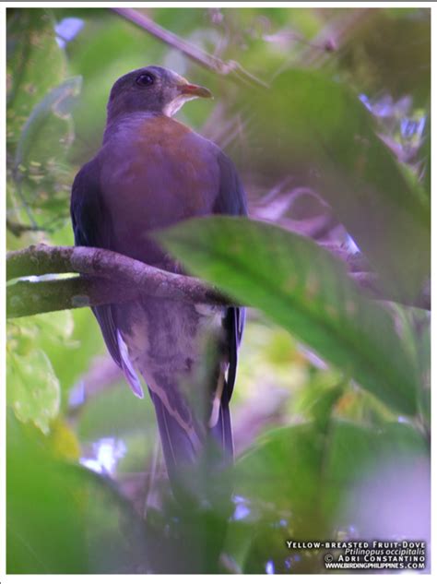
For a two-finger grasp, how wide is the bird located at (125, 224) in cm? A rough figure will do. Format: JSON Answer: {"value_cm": 11}
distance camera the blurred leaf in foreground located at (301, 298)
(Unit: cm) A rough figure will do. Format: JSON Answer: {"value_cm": 49}
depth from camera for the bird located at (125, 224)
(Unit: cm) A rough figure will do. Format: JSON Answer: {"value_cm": 71}
